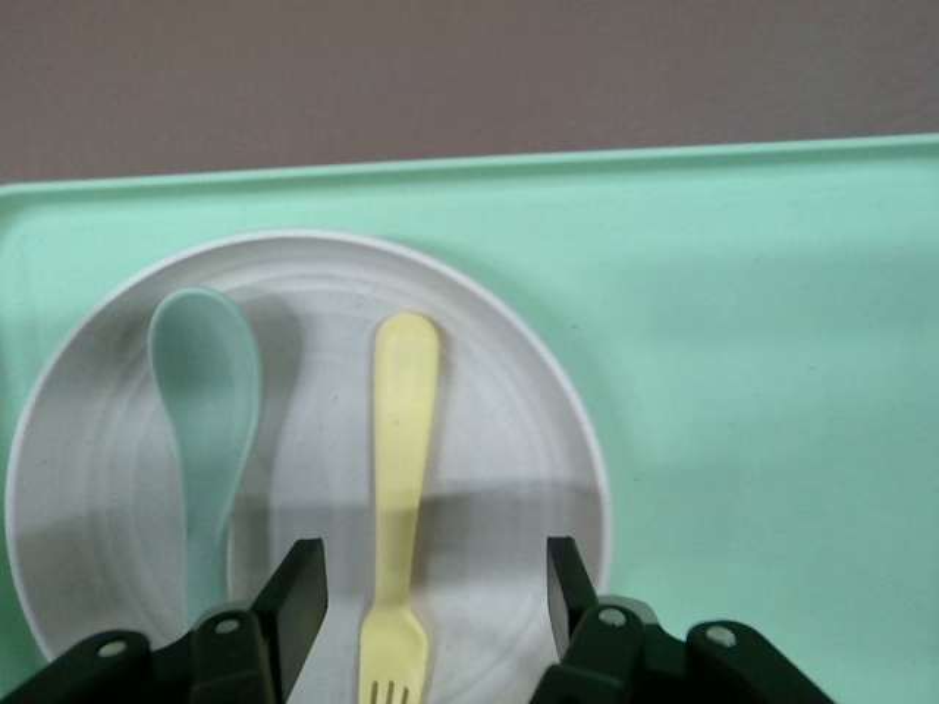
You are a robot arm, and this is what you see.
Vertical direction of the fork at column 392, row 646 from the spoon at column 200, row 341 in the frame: down
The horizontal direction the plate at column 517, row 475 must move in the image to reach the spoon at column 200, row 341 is left.
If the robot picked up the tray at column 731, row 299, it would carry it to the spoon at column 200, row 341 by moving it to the left in the frame.
